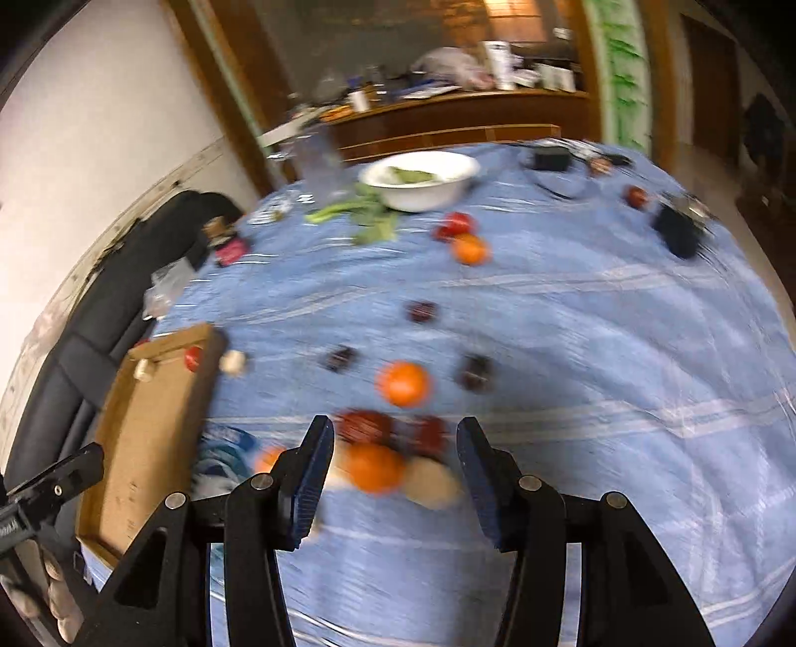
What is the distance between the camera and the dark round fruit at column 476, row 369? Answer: 7.9 inches
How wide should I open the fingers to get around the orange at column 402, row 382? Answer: 1.5 inches
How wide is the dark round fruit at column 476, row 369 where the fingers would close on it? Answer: 0.8 inches
